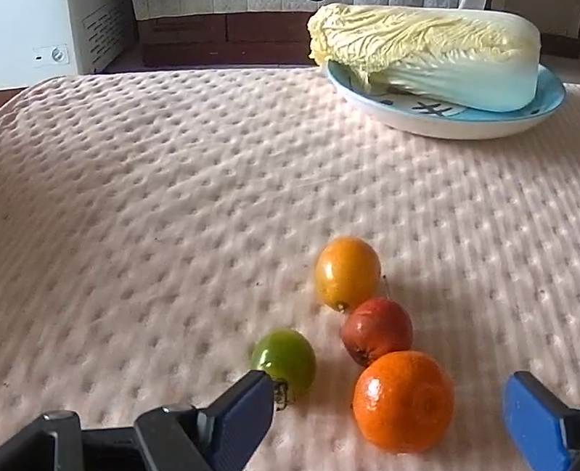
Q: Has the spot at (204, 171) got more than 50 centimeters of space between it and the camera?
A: no
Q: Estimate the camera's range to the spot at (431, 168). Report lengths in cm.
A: 36.5
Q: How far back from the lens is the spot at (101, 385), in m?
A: 0.231
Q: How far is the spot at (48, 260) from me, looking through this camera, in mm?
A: 302
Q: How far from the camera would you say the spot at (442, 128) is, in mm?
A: 369
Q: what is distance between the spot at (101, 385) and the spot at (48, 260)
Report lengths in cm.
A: 10.5
